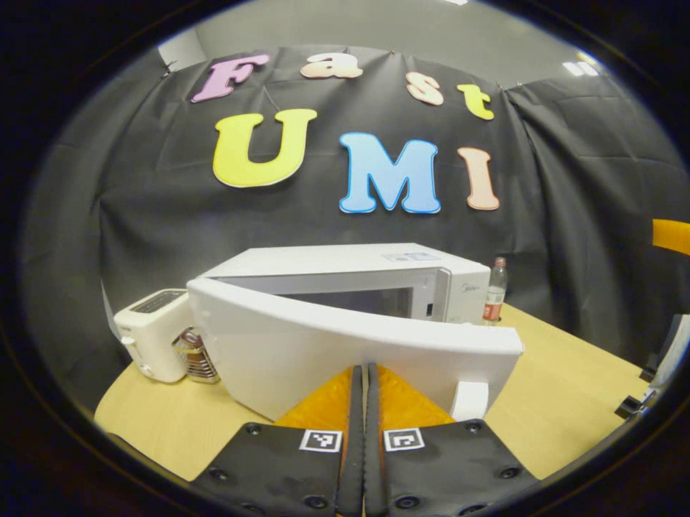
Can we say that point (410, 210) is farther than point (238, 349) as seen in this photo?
Yes

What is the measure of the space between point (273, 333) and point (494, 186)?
3.297 ft

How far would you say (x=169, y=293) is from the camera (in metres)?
0.456

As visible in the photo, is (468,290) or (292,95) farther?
(292,95)

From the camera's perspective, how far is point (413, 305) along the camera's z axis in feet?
1.096

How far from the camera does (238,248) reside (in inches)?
25.49

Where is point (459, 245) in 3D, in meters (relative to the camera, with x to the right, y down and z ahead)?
(0.422, -0.055, 0.772)

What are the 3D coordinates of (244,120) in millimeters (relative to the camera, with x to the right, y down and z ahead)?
(-349, -529, 590)

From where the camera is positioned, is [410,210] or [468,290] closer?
[468,290]

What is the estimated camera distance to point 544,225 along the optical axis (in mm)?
816

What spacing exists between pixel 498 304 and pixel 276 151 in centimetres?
84.9

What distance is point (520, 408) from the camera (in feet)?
0.768

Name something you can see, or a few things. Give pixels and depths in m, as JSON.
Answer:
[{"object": "microwave door", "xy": [346, 345], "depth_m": 0.147}]

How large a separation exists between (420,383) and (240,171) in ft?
2.407

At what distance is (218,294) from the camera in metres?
0.198

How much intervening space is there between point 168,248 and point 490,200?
1202 mm

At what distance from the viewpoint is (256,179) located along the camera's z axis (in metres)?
0.631

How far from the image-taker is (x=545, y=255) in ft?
2.703
